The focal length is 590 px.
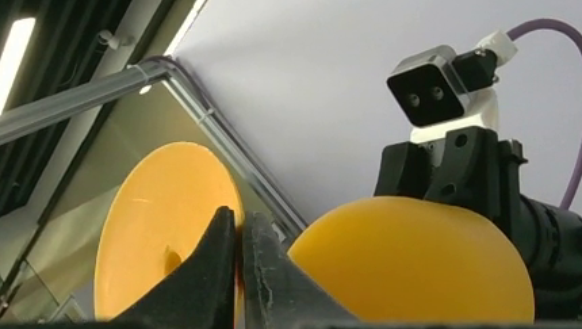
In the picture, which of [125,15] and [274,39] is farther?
[125,15]

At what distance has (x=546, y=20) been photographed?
2.128 feet

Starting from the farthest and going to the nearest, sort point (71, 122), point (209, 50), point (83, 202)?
1. point (83, 202)
2. point (71, 122)
3. point (209, 50)

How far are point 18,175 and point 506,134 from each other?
12.674ft

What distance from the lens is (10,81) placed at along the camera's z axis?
2.770m

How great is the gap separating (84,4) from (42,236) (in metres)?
2.504

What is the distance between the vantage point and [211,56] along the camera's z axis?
966mm

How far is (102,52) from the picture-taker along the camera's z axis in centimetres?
323.0

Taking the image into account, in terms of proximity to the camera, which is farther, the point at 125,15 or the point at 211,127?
the point at 125,15

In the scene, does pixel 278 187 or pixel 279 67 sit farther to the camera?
pixel 278 187

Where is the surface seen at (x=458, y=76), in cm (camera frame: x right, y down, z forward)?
(10.1, -5.4, 36.6)

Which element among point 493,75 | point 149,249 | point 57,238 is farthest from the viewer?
point 57,238

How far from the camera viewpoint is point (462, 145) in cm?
33.5

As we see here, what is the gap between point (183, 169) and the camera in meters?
0.171

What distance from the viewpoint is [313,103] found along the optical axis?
2.909 ft

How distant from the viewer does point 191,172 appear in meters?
0.169

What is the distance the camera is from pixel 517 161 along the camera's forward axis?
0.337 meters

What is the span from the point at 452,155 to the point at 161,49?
2.989 meters

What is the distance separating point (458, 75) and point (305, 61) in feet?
1.693

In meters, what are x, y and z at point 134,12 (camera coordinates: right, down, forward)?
(-0.836, -0.807, 3.039)

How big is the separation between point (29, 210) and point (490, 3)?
4.414 m

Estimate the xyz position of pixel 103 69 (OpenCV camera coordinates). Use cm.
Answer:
(-109.2, -55.0, 331.1)

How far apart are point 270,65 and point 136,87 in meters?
0.231
